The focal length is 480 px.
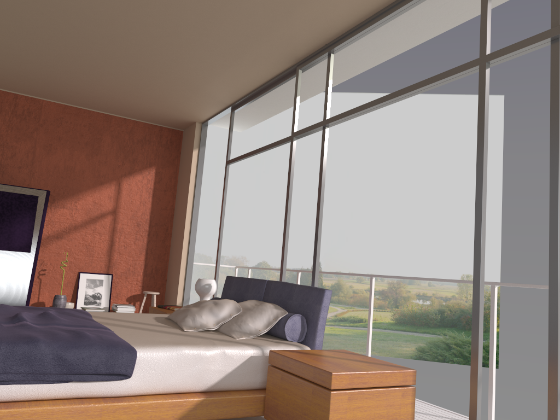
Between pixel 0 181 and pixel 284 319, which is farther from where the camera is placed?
pixel 0 181

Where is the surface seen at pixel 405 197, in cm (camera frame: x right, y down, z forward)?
(602, -62, 2326)

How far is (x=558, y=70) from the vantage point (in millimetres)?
2558

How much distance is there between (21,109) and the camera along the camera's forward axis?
6583mm

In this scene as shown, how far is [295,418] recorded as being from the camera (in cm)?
254

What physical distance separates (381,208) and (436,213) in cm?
252

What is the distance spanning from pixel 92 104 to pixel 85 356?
518cm

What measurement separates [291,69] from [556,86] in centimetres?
295

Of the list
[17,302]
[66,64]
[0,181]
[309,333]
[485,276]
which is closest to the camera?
[309,333]

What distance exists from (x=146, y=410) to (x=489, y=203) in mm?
22669

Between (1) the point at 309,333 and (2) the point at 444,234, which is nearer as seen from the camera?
(1) the point at 309,333

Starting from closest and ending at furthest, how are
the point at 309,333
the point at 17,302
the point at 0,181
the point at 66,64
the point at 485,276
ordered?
the point at 309,333 < the point at 66,64 < the point at 17,302 < the point at 0,181 < the point at 485,276

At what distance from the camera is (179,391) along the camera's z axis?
2688 millimetres

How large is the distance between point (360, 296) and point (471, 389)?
20654mm

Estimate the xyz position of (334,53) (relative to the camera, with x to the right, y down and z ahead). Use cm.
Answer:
(51, -145, 450)

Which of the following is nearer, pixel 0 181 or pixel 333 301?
pixel 0 181

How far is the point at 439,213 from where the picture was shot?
22.9 m

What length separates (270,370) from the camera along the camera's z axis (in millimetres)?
2826

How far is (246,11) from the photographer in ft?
13.3

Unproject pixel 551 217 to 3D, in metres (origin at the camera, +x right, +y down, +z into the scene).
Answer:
(1.39, 0.04, 2.48)

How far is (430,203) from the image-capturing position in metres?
23.0

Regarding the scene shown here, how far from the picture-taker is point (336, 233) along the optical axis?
2355 cm

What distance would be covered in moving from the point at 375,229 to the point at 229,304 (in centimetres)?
2027
